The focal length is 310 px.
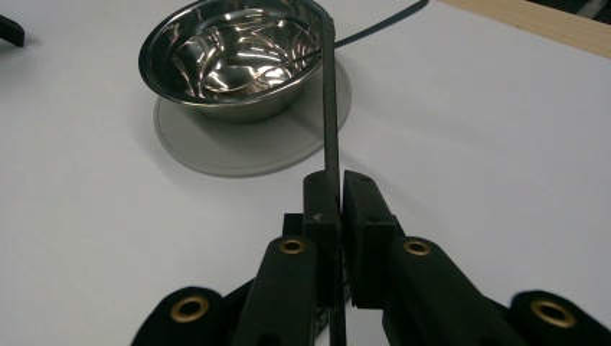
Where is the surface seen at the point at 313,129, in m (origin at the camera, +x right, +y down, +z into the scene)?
(0.006, -0.032, 0.231)

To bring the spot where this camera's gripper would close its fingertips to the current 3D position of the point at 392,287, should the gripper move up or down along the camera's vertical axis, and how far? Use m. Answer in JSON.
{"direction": "down", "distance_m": 0.019}

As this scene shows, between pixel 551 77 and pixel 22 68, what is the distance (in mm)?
482

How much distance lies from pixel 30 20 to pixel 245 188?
0.366 meters

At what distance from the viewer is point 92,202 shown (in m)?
0.213

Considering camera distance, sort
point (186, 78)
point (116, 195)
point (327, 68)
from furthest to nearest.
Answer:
1. point (186, 78)
2. point (116, 195)
3. point (327, 68)

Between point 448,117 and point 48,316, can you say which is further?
point 448,117

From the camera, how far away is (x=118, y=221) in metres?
0.203

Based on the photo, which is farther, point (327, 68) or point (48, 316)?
point (48, 316)

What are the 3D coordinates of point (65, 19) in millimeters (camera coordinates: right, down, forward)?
(-274, -176, 356)

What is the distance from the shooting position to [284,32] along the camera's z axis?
0.259m

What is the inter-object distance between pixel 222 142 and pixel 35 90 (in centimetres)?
20.5

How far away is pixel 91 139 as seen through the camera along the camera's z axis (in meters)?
0.246

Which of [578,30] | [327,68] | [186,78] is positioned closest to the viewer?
[327,68]

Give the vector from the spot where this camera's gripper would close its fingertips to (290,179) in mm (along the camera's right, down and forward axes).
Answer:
(-19, -2, 100)

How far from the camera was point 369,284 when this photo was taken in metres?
0.075

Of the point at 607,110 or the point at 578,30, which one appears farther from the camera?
the point at 578,30

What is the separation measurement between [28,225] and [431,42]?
0.347 meters

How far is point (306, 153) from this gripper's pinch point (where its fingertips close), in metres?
0.109

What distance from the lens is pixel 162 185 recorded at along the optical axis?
21.7 centimetres

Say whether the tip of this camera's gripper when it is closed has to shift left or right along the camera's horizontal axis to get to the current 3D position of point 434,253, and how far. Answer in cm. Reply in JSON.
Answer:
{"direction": "right", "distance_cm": 1.9}

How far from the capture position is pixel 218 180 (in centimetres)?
21.6

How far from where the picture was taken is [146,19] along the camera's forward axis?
1.125ft

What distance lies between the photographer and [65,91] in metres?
0.282

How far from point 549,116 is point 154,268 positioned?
289 mm

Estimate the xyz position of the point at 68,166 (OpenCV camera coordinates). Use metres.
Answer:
(-0.177, -0.005, 0.232)

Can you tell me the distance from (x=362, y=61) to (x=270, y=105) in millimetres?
109
